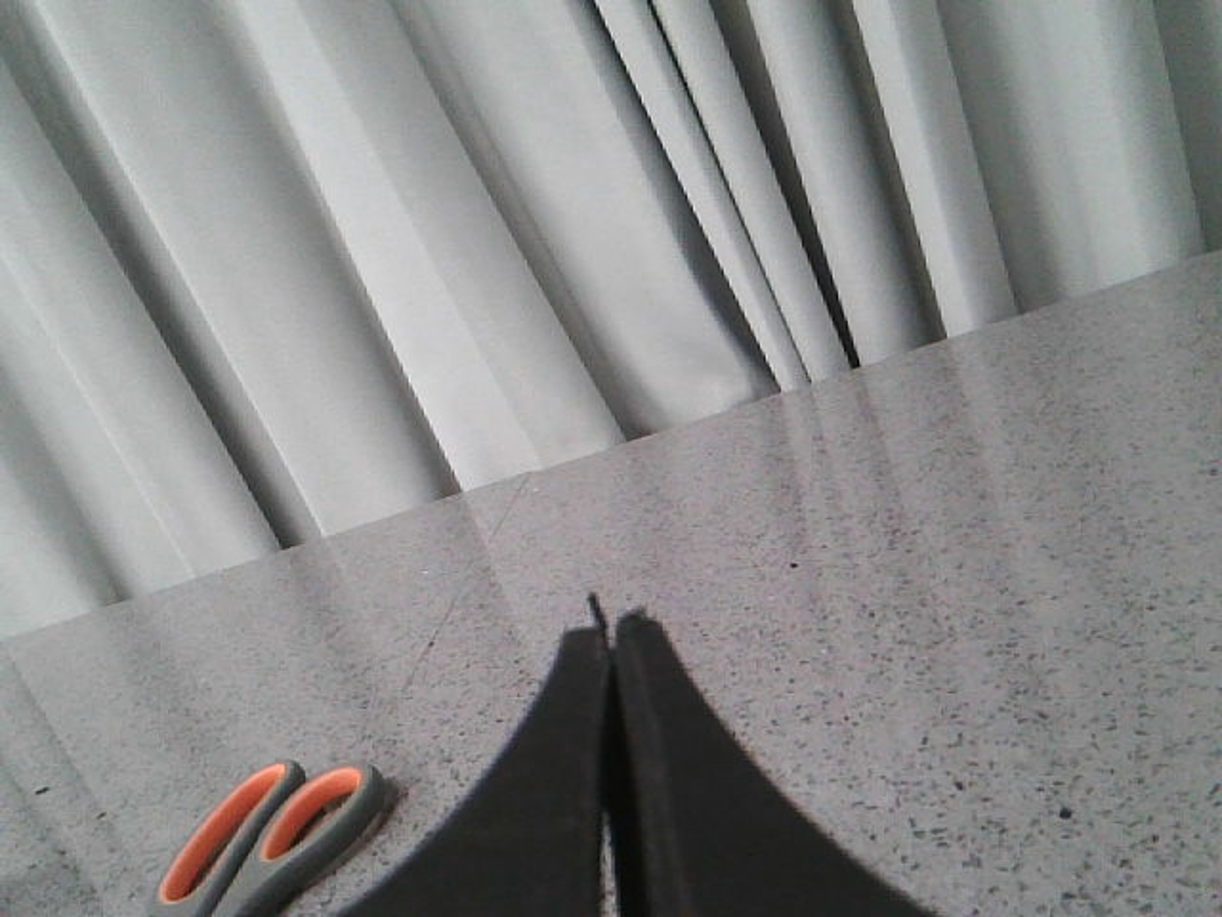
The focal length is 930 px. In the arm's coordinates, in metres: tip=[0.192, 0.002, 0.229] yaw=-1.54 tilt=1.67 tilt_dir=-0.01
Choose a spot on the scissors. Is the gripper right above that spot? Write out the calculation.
Scissors: at (272, 833)
Where the gripper would land: below the image
Error right in the image: about -0.173 m
Error up in the image: about 0.179 m
Image right, in the arm's axes = (cos(yaw), sin(yaw)) = (cos(-1.54), sin(-1.54)) = (0.031, -1.000)
Image up, in the arm's axes = (-sin(yaw), cos(yaw)) = (1.000, 0.031)
Move = error right * image right + error up * image up = -0.173 * (0.031, -1.000) + 0.179 * (1.000, 0.031) = (0.174, 0.179) m
New position = tip + move = (0.192, 0.002) + (0.174, 0.179) = (0.366, 0.181) m
Length of the move = sqrt(0.174^2 + 0.179^2) = 0.250 m
Lined up (within 0.02 m)? 0.250 >= 0.02, so no
